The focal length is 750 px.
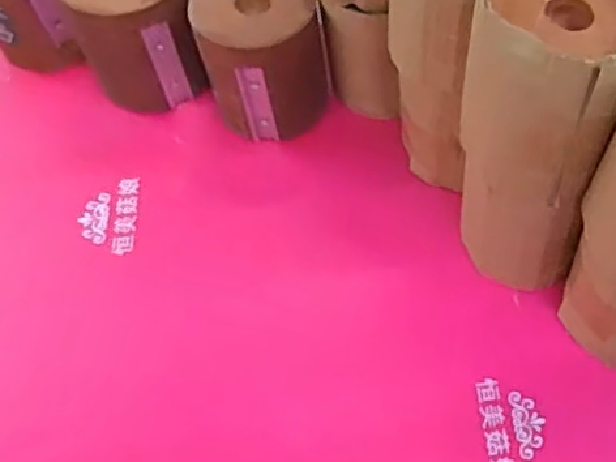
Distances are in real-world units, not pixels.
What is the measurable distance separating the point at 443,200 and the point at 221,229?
151mm

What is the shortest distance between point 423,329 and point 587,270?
0.400ft

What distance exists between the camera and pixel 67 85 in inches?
23.66

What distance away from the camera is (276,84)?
506mm

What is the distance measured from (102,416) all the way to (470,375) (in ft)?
0.71

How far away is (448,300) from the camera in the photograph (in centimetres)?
47.5

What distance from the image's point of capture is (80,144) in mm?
570

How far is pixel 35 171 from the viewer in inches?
22.13

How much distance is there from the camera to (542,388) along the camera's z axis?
0.44 metres

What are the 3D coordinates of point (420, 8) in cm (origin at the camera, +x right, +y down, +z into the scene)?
(6.0, -11.8, 38.7)

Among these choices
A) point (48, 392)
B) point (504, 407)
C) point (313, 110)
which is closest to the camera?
point (504, 407)

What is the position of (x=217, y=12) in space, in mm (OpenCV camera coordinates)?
(-54, -139, 489)

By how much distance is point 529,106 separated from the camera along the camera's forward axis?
12.68 inches

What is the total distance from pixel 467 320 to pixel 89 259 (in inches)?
9.61

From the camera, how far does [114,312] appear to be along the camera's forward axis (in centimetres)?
51.3

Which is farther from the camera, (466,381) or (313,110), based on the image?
(313,110)

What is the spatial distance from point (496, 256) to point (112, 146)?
0.934ft

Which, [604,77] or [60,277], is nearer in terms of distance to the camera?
[604,77]

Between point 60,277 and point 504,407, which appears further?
point 60,277

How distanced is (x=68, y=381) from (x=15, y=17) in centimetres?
26.0

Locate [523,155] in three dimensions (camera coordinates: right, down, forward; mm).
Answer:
(107, -37, 356)

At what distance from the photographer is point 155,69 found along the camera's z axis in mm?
545

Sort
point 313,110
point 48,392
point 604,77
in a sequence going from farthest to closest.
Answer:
point 313,110
point 48,392
point 604,77
